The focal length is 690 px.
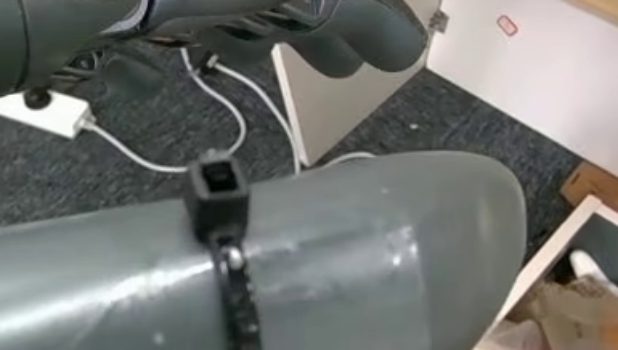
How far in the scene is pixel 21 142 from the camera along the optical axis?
3.043 ft

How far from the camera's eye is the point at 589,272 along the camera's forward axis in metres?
0.778

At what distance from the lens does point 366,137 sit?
38.37 inches

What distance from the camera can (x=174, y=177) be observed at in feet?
2.984

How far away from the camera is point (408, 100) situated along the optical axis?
3.350 feet

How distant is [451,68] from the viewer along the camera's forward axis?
3.369 feet

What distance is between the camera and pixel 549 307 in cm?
70.4

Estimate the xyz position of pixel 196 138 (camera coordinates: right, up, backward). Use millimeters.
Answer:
(-157, 49, -958)

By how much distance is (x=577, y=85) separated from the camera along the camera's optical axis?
89.9 cm

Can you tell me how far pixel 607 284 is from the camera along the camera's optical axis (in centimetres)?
76.8
